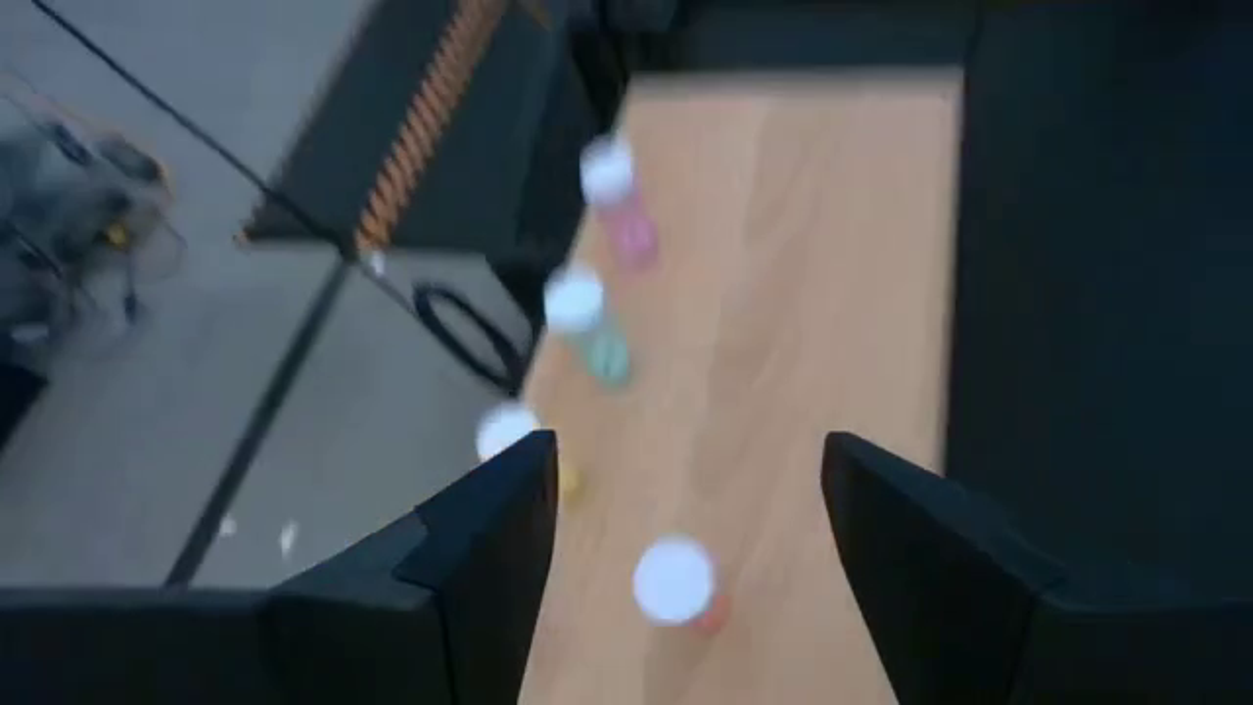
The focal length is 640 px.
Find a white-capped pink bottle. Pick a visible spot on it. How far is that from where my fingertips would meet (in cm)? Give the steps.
Where the fingertips would meet: at (690, 469), depth ≈ 11.0 cm
White-capped pink bottle: at (676, 586), depth ≈ 20.8 cm
Ahead = object depth - fingertip depth = 20.8 - 11.0 = 9.8 cm
Right of the fingertips ≈ 0.5 cm
Down from the fingertips ≈ 5.5 cm
Distance = sqrt(ahead^2 + right^2 + down^2) = sqrt(9.8^2 + 0.5^2 + 5.5^2) = 11.2 cm
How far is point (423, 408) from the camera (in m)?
1.432
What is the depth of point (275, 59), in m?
2.356
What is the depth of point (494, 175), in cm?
173.4
